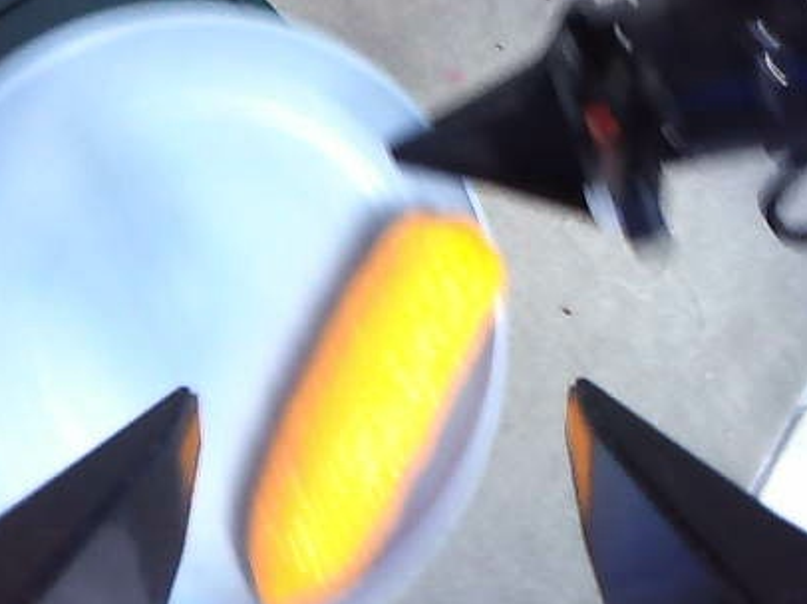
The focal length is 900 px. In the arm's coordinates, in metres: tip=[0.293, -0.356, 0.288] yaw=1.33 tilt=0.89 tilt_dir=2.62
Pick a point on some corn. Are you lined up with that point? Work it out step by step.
Corn: pixel (372, 410)
Spot straight below the gripper: (169, 574)
Gap right in the image ≈ 0.054 m
Gap up in the image ≈ 0.045 m
Image right, in the arm's axes = (cos(yaw), sin(yaw)) = (cos(1.33), sin(1.33)) = (0.238, 0.971)
Image up, in the arm's axes = (-sin(yaw), cos(yaw)) = (-0.971, 0.238)
Move = gap right × image right + gap up × image up = 0.054 × (0.238, 0.971) + 0.045 × (-0.971, 0.238) = (-0.031, 0.063) m
Goal = tip + move = (0.293, -0.356) + (-0.031, 0.063) = (0.262, -0.293) m
Length of the move = √((-0.031)² + 0.063²) = 0.070 m
Lined up (within 0.02 m)? 0.070 ≥ 0.02, so no
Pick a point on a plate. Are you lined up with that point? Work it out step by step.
Plate: pixel (96, 291)
Spot straight below the gripper: (169, 574)
Gap right in the image ≈ -0.041 m
Gap up in the image ≈ 0.085 m
Image right, in the arm's axes = (cos(yaw), sin(yaw)) = (cos(1.33), sin(1.33)) = (0.238, 0.971)
Image up, in the arm's axes = (-sin(yaw), cos(yaw)) = (-0.971, 0.238)
Move = gap right × image right + gap up × image up = -0.041 × (0.238, 0.971) + 0.085 × (-0.971, 0.238) = (-0.092, -0.020) m
Goal = tip + move = (0.293, -0.356) + (-0.092, -0.020) = (0.201, -0.376) m
Length of the move = √((-0.092)² + (-0.020)²) = 0.094 m
Lined up (within 0.02 m)? 0.094 ≥ 0.02, so no
